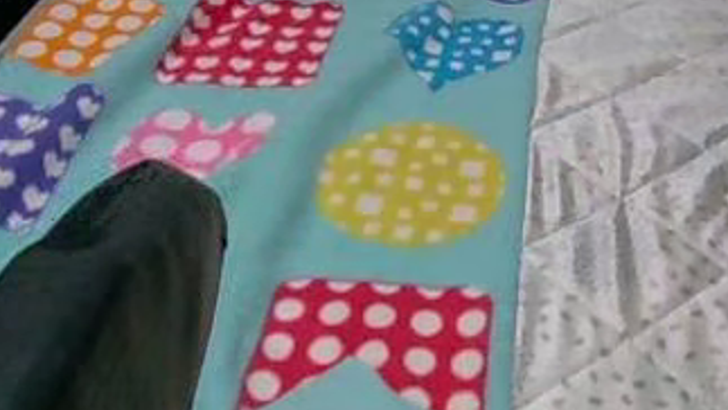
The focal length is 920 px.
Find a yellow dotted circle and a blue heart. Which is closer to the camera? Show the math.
Yellow dotted circle: pixel (413, 183), depth ≈ 66.2 cm
Blue heart: pixel (442, 48), depth ≈ 80.6 cm
Depths: 66.2 < 80.6
Closer to the camera: yellow dotted circle
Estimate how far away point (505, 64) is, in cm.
79.1
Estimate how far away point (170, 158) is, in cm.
67.2
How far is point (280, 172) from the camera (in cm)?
66.0
